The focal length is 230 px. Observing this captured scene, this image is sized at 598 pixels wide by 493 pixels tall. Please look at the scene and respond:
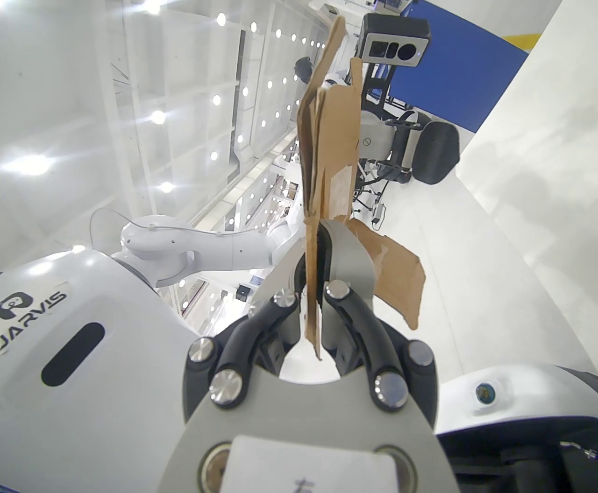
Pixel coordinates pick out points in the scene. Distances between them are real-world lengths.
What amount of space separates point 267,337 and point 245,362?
12 mm

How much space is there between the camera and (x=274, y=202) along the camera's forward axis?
708.4 centimetres

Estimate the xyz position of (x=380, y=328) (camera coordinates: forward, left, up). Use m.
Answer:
(0.072, -0.024, -0.031)

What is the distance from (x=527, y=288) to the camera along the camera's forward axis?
82.3 centimetres

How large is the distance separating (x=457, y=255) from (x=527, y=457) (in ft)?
3.371

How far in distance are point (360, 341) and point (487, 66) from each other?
1.480 m

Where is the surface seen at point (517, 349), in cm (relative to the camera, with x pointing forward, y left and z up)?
(75.9, -75.4, -42.1)

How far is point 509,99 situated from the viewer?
16.45 inches

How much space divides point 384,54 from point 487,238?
121.9cm

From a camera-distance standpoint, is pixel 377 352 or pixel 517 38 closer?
pixel 377 352

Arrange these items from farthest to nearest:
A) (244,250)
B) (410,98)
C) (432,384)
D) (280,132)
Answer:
(280,132), (410,98), (244,250), (432,384)

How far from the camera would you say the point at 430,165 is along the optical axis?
221 mm

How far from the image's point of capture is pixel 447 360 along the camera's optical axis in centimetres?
102.8

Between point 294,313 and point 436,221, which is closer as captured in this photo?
point 294,313

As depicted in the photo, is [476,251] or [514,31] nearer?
[476,251]

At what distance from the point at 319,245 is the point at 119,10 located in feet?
14.806

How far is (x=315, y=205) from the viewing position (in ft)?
0.328

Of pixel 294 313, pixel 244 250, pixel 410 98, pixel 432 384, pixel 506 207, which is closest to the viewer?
pixel 432 384

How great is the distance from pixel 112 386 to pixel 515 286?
4.050ft

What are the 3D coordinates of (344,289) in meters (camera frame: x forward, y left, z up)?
(0.084, -0.015, -0.021)

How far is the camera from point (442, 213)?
1559 millimetres

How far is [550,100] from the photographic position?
0.321m

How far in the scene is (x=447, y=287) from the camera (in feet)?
4.007
